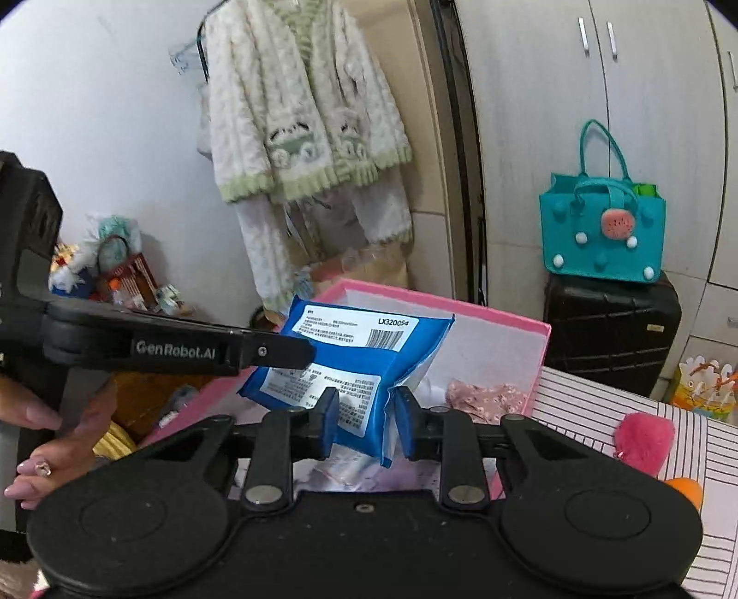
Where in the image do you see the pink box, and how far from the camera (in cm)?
[484,317], 26.8 cm

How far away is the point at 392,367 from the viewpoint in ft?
0.506

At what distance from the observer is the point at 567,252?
0.676 m

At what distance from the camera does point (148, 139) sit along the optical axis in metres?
0.989

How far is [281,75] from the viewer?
687 mm

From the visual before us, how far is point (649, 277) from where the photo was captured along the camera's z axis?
1.878ft

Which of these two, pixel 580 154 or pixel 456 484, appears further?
pixel 580 154

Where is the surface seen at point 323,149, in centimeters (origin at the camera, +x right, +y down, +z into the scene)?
(-10.5, -44.3, 81.6)

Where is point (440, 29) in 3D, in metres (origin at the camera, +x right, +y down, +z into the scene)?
(0.154, -0.583, 0.496)

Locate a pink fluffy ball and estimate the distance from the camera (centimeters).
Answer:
[643,440], 20.4 centimeters

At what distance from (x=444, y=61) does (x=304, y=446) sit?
743mm

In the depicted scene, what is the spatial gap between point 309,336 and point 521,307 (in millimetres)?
975

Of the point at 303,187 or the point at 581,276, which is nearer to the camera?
the point at 581,276

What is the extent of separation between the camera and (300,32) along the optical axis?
67.3 cm

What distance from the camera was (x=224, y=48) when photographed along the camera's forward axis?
1.916ft

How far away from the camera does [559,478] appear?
0.179 feet

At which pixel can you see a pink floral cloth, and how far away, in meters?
[489, 396], 0.267 meters

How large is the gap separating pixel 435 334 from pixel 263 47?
879 mm

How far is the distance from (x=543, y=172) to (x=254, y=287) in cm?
129.6

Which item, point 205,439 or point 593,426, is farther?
point 593,426
